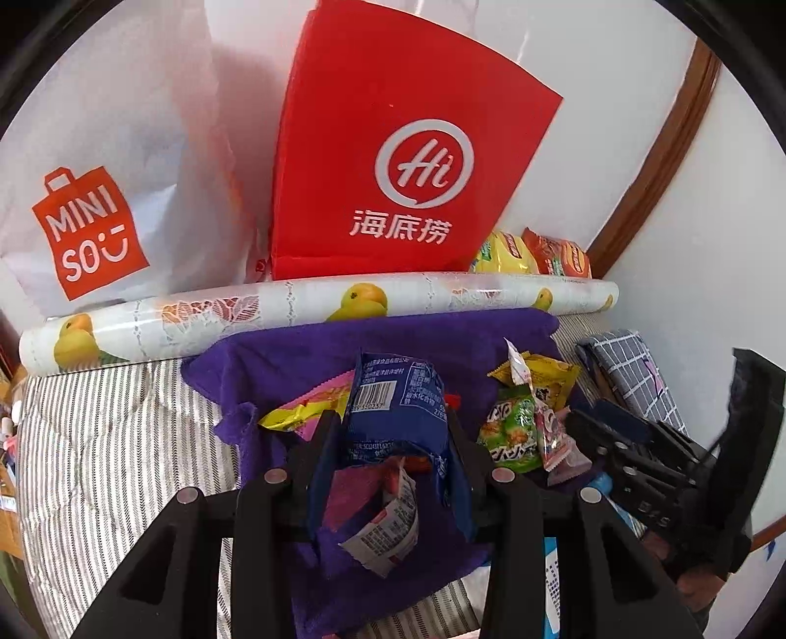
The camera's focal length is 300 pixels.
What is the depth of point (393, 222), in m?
0.254
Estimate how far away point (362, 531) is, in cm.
13.0
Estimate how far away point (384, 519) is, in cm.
13.6
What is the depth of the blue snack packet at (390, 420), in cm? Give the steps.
Physical size ≈ 3.9 cm
Endpoints: (344, 415), (447, 428)
Size in pixels = √((447 - 344)² + (428 - 415)²) = 104 px
Depth = focal length × physical size / size in pixels = 300 × 3.9 / 104 = 11.2 cm
